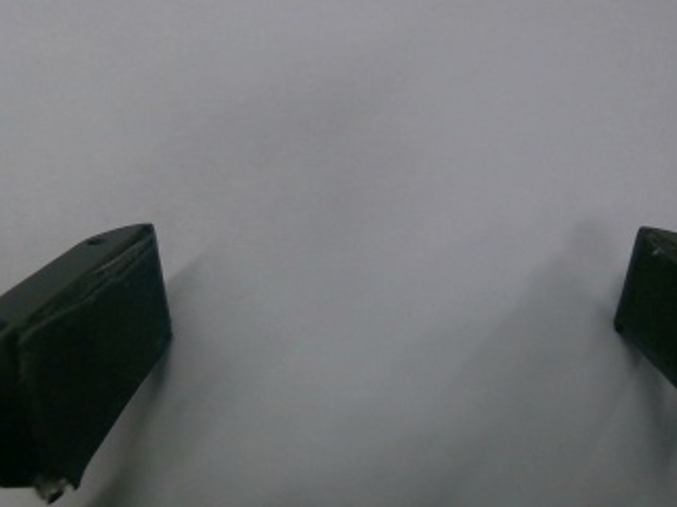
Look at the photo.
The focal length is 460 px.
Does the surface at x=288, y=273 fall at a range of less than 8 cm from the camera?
no
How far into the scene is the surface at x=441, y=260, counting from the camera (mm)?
111
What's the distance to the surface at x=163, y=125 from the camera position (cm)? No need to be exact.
13
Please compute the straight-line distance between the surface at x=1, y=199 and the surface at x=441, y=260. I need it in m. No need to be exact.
0.11
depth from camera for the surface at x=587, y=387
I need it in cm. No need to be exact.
10
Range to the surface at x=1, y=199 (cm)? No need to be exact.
12
